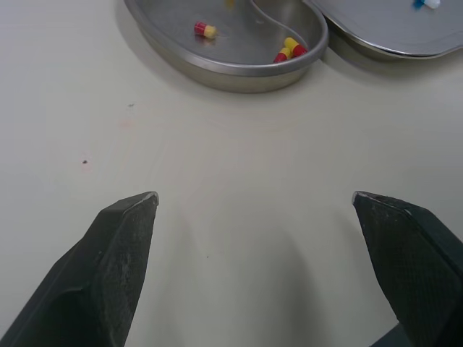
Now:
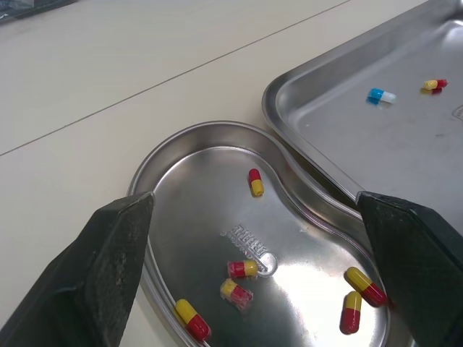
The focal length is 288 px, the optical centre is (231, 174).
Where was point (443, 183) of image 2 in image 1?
[374, 15]
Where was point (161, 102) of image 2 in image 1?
out of view
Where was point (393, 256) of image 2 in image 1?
on the gripper
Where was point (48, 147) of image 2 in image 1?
out of view
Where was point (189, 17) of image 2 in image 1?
out of view
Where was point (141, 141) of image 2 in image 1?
out of view
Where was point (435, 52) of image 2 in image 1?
out of view
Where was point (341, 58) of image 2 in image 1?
out of view
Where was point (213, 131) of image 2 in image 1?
out of view
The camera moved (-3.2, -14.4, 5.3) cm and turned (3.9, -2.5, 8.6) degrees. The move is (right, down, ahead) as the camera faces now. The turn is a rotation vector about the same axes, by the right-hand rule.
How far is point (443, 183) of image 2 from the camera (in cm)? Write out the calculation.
Match in image 1: (374, 15)
Lens distortion: small
Without the rotation = (374, 15) rotated by (-3.9, 2.5, -8.6) degrees = (361, 17)
Disparity in y = 17 − 183 = -166 px
Pixels from centre = 17 − 174 = -157 px
Depth = (focal length × move down − pixels from centre × move ahead) ÷ disparity = (288 × (-14.4) − (-157) × 5.3) ÷ (-166) = (-4147.2 − (-832.1)) ÷ (-166) = -3315.1 ÷ (-166) = 20.0 cm
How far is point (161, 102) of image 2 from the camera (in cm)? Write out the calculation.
Match in image 1: out of view, so can't triangulate
Depth ≈ 25.1 cm
